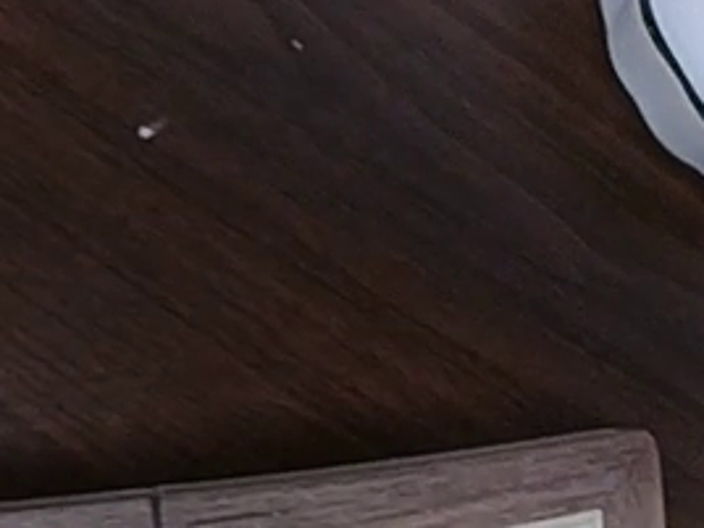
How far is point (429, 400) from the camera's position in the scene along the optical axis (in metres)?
0.259

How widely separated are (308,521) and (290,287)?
6.9 centimetres

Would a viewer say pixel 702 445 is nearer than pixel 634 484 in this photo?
No

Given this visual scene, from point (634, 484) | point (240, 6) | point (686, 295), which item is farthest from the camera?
point (686, 295)

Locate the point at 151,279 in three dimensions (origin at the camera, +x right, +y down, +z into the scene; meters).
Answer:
(-0.056, 0.004, 0.246)

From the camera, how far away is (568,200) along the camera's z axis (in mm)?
281

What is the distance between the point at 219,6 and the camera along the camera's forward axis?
10.40 inches

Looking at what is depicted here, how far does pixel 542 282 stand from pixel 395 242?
0.049 metres

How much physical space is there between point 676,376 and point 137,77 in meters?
0.195

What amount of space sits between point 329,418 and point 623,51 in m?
0.150

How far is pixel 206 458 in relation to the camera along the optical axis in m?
0.241

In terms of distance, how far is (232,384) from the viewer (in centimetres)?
24.6

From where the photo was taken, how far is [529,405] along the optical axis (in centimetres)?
26.6

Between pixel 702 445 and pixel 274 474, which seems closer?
pixel 274 474

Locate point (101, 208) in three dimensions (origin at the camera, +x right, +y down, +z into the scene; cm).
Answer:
(-7.1, -1.6, 24.5)

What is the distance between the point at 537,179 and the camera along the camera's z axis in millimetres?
279

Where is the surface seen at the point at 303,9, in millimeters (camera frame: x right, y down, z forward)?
(-15, -79, 270)

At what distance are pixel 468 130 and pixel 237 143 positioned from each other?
73 millimetres

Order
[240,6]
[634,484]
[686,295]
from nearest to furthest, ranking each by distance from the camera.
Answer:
[634,484], [240,6], [686,295]

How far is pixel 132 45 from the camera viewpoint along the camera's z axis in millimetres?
256

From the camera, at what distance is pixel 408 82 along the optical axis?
27.5 centimetres

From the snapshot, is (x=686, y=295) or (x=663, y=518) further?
(x=686, y=295)

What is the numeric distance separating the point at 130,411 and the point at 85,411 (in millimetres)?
12
